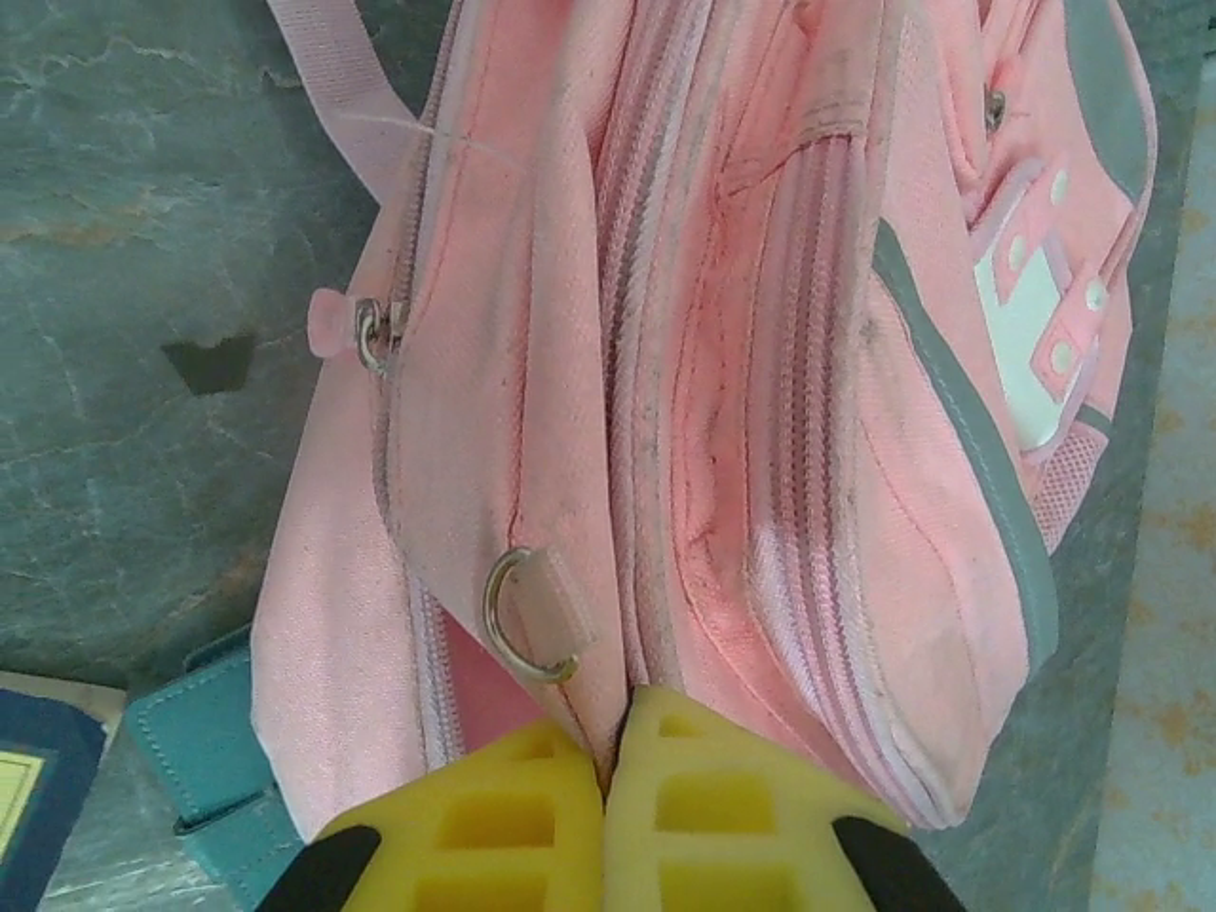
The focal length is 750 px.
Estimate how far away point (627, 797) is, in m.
0.066
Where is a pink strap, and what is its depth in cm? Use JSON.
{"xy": [335, 94], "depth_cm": 20.6}
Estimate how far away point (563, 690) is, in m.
0.076
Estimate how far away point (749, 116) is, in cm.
11.2
